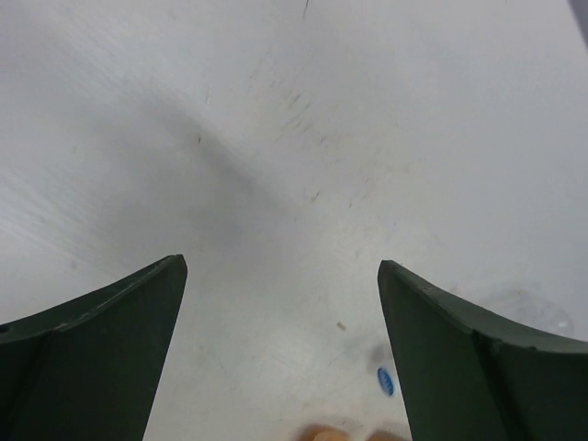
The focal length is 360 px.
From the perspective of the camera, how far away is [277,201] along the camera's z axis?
27.2 cm

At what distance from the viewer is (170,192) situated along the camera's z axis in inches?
9.55

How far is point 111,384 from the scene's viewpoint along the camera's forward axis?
90 millimetres

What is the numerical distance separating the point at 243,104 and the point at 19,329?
0.203m

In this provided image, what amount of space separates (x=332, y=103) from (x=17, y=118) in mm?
199

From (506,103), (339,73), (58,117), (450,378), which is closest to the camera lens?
(450,378)

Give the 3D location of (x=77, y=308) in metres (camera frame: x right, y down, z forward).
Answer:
(-0.053, 0.021, 0.088)

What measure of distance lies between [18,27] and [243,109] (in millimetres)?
129

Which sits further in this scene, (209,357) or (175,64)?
(209,357)

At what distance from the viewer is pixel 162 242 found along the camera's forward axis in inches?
9.83

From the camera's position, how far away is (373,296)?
330mm

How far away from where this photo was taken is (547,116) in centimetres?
35.1

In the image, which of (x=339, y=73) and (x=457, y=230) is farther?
(x=457, y=230)

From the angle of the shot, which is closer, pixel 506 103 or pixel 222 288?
pixel 222 288

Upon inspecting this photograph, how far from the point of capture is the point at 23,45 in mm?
195

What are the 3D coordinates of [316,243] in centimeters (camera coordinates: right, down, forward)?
(2.0, 1.5, 29.4)

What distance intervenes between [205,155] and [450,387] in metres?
0.205

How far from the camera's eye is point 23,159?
0.684 feet

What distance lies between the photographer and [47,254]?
22.6 cm

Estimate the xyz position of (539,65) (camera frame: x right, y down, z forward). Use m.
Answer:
(0.229, -0.147, 0.330)

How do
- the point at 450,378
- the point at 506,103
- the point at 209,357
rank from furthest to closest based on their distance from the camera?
the point at 506,103, the point at 209,357, the point at 450,378

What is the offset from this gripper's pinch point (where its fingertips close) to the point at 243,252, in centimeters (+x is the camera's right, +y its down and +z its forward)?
(-3.1, 0.4, 12.4)

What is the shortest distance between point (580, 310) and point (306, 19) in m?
0.491

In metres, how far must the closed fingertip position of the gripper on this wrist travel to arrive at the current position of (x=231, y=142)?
0.129

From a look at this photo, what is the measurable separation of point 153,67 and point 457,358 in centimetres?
22.5

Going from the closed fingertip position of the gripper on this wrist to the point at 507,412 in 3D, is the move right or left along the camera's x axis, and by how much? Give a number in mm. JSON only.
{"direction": "right", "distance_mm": 44}

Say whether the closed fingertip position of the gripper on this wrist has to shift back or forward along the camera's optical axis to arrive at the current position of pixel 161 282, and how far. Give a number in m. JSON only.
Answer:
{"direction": "back", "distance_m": 0.026}
